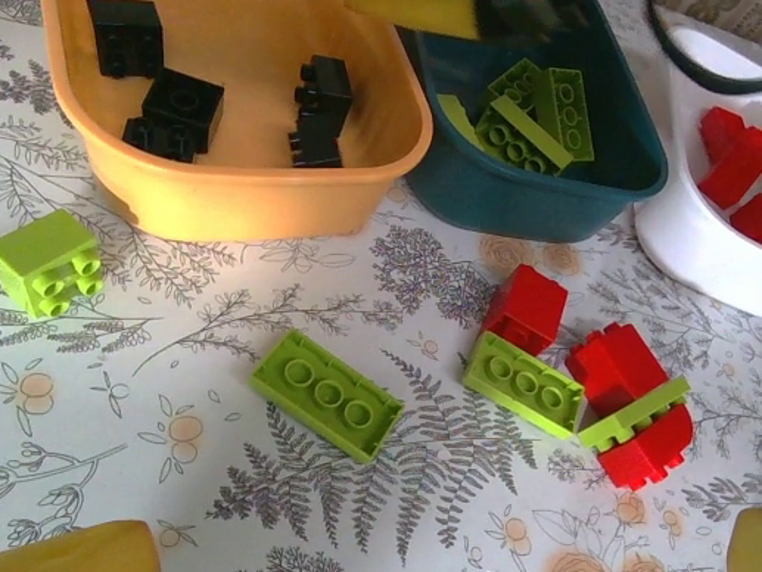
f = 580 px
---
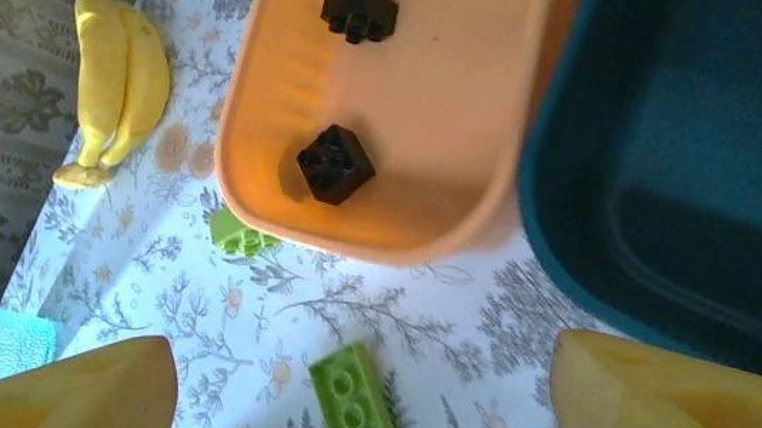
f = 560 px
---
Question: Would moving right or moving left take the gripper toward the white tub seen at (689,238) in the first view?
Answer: right

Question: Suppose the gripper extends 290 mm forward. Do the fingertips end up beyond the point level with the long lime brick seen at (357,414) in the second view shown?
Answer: yes

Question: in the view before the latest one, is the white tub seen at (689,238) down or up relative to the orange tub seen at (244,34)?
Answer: down

